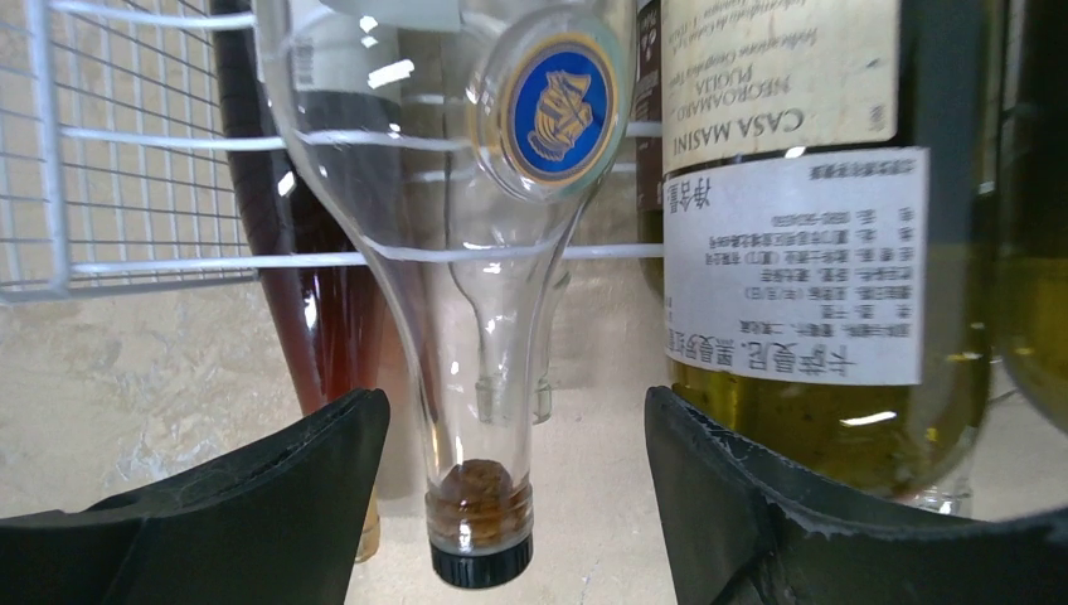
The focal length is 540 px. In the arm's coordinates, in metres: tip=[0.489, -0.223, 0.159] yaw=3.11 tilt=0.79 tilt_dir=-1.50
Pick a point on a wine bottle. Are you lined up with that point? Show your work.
Wine bottle: pixel (829, 267)
Going straight down, the gripper lands at: (513, 399)
Error right in the picture ≈ 0.068 m
Error up in the picture ≈ 0.034 m
Picture right, in the arm's axes = (cos(yaw), sin(yaw)) = (cos(3.11), sin(3.11)) = (-1.000, 0.032)
Picture up, in the arm's axes = (-sin(yaw), cos(yaw)) = (-0.032, -1.000)
Move = error right × picture right + error up × picture up = 0.068 × (-1.000, 0.032) + 0.034 × (-0.032, -1.000) = (-0.069, -0.032) m
Target = tip + move = (0.489, -0.223) + (-0.069, -0.032) = (0.420, -0.255) m
Distance to move = √((-0.069)² + (-0.032)²) = 0.076 m
Lined up (within 0.02 m)? 0.076 ≥ 0.02, so no
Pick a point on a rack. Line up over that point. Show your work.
Rack: pixel (120, 221)
Going straight down, the gripper lands at: (513, 399)
Error right in the picture ≈ -0.244 m
Error up in the picture ≈ 0.066 m
Picture right, in the arm's axes = (cos(yaw), sin(yaw)) = (cos(3.11), sin(3.11)) = (-1.000, 0.032)
Picture up, in the arm's axes = (-sin(yaw), cos(yaw)) = (-0.032, -1.000)
Move = error right × picture right + error up × picture up = -0.244 × (-1.000, 0.032) + 0.066 × (-0.032, -1.000) = (0.242, -0.074) m
Target = tip + move = (0.489, -0.223) + (0.242, -0.074) = (0.731, -0.297) m
Distance to move = √(0.242² + (-0.074)²) = 0.253 m
Lined up before the move (within 0.02 m)? 0.253 ≥ 0.02, so no
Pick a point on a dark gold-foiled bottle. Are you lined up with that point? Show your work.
Dark gold-foiled bottle: pixel (1039, 289)
Going straight down, the gripper lands at: (513, 399)
Error right in the picture ≈ 0.125 m
Error up in the picture ≈ 0.031 m
Picture right, in the arm's axes = (cos(yaw), sin(yaw)) = (cos(3.11), sin(3.11)) = (-1.000, 0.032)
Picture up, in the arm's axes = (-sin(yaw), cos(yaw)) = (-0.032, -1.000)
Move = error right × picture right + error up × picture up = 0.125 × (-1.000, 0.032) + 0.031 × (-0.032, -1.000) = (-0.126, -0.027) m
Target = tip + move = (0.489, -0.223) + (-0.126, -0.027) = (0.363, -0.250) m
Distance to move = √((-0.126)² + (-0.027)²) = 0.129 m
Lined up (within 0.02 m)? 0.129 ≥ 0.02, so no
